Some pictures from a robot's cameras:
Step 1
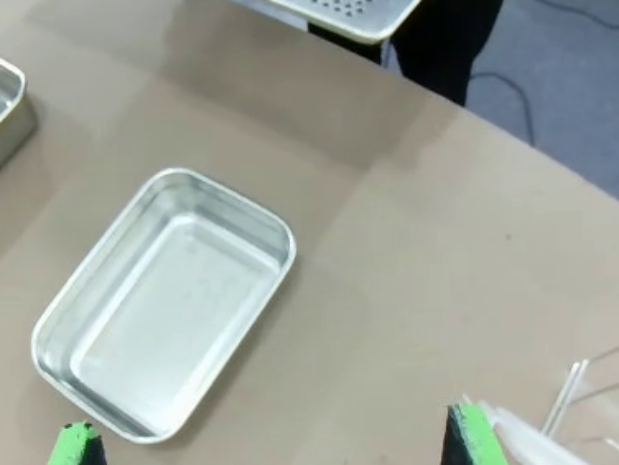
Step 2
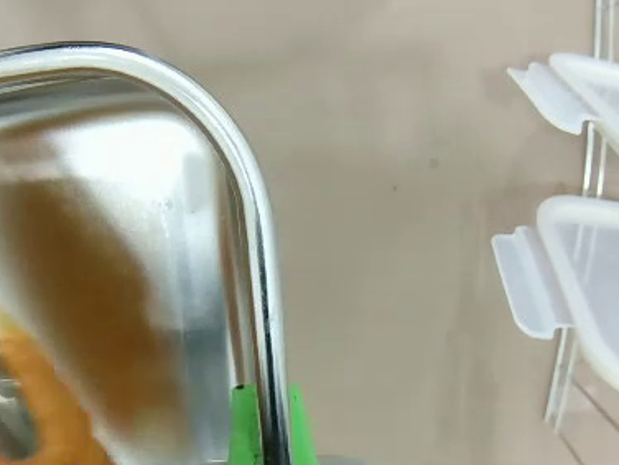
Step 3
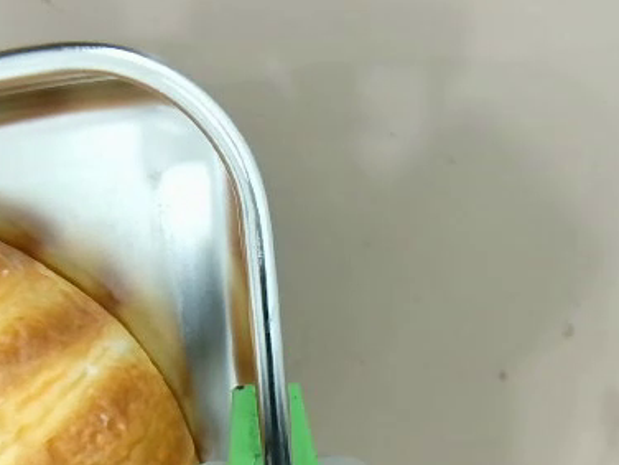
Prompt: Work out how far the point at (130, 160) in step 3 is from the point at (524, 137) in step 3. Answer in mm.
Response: roughly 116 millimeters

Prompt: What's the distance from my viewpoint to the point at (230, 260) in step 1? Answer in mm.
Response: It's roughly 467 millimeters from the lens.

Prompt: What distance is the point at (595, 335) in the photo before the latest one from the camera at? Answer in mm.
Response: About 211 millimeters.

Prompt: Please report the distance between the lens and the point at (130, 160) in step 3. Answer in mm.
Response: I'd say 165 millimeters.

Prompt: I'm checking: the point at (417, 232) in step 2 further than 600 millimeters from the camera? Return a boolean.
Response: false

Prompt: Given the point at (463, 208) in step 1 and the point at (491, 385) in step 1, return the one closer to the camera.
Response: The point at (491, 385) in step 1 is the nearer one.

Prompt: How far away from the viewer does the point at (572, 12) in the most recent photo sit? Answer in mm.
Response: Roughly 164 millimeters from the viewpoint.

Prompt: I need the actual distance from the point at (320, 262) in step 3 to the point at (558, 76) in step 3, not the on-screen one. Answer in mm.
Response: Estimated: 93 millimeters.

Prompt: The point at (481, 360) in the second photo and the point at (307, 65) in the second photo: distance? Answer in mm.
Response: The distance is about 204 millimeters.

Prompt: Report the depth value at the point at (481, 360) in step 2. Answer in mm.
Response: I'd estimate 357 millimeters.

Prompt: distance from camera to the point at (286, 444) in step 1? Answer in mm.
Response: Looks like 405 millimeters.

